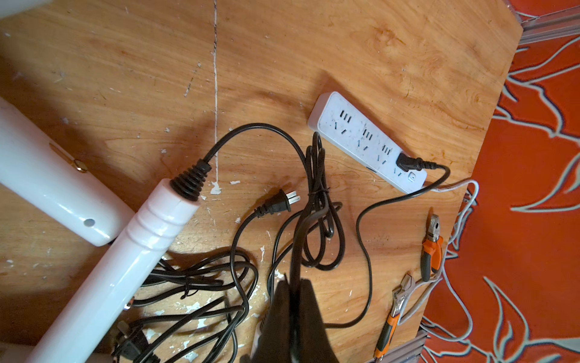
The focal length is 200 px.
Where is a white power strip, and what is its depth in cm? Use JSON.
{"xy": [337, 120], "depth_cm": 22.8}
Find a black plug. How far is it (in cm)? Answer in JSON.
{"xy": [407, 163], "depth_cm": 28.1}
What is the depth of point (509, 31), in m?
0.393
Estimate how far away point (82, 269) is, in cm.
17.8
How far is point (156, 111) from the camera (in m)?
0.174
